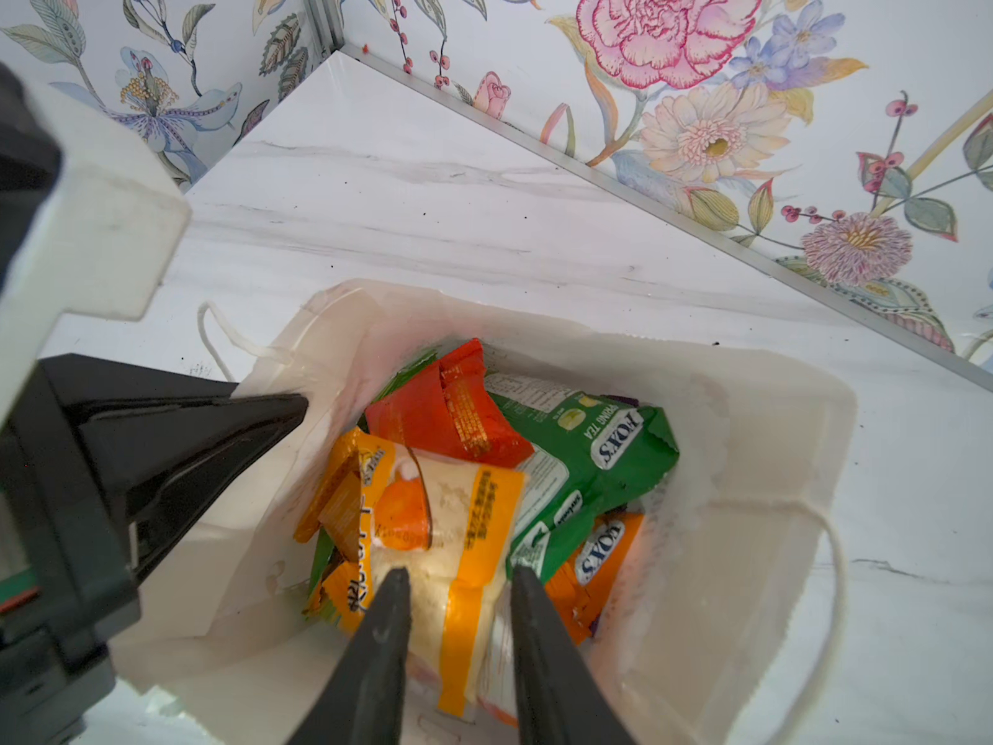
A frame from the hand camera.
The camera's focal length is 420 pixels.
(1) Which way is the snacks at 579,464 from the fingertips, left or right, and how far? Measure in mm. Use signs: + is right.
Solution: 66
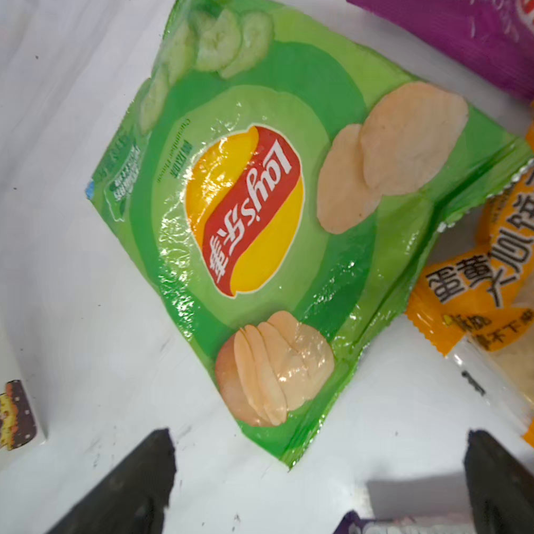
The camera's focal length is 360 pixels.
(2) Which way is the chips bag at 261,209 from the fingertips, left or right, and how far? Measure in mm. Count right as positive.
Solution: -24
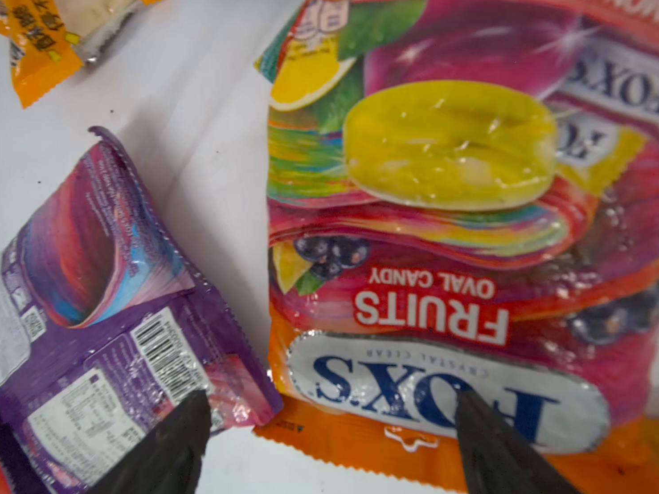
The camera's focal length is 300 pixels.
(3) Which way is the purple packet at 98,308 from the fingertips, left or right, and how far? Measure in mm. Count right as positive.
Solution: -92
